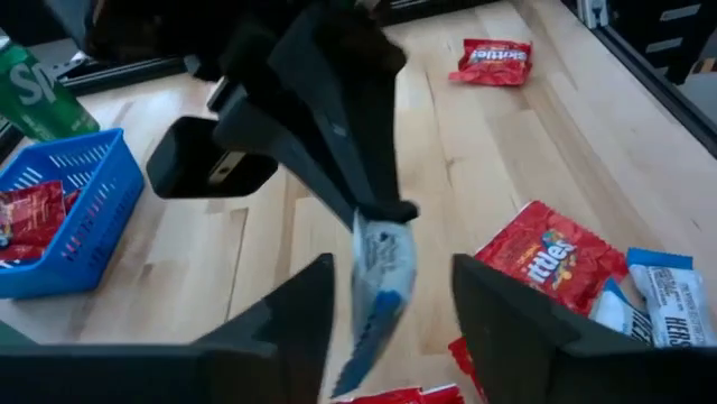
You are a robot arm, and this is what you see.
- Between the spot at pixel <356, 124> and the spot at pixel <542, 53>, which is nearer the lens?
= spot at pixel <356, 124>
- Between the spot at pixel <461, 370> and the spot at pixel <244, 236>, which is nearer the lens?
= spot at pixel <461, 370>
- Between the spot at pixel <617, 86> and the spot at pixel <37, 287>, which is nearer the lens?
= spot at pixel <37, 287>
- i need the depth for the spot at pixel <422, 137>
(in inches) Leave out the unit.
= 13.1
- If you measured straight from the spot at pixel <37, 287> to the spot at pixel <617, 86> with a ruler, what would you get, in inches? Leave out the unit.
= 20.2
